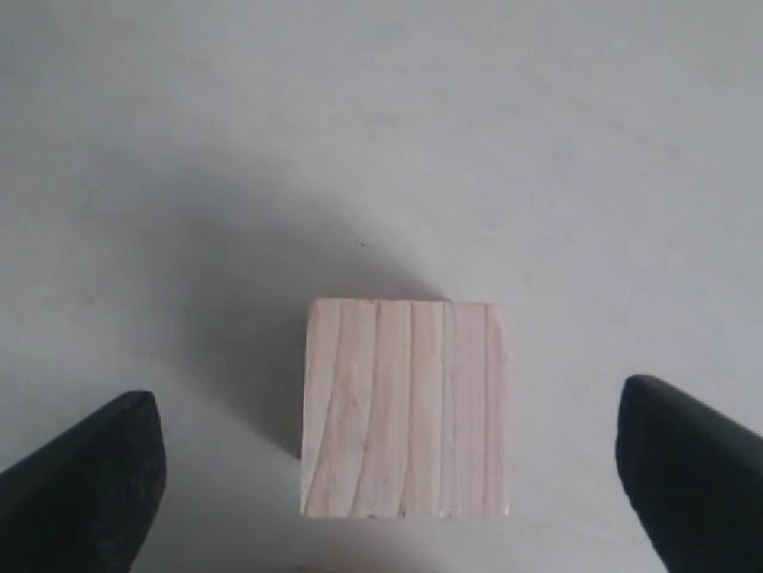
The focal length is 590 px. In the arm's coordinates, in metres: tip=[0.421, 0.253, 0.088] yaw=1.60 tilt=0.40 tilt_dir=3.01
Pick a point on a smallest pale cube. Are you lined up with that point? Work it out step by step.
Smallest pale cube: at (403, 436)
Where the gripper would land: (370, 386)
Gap right in the image ≈ 0.010 m
Gap up in the image ≈ -0.014 m
Image right, in the arm's axes = (cos(yaw), sin(yaw)) = (cos(1.60), sin(1.60)) = (-0.029, 1.000)
Image up, in the arm's axes = (-sin(yaw), cos(yaw)) = (-1.000, -0.029)
Move = gap right · image right + gap up · image up = 0.010 · (-0.029, 1.000) + (-0.014) · (-1.000, -0.029) = (0.014, 0.010) m
Goal = tip + move = (0.421, 0.253) + (0.014, 0.010) = (0.435, 0.263) m
Distance to move = √(0.014² + 0.010²) = 0.017 m
Lined up (within 0.02 m)? 0.017 < 0.02, so yes
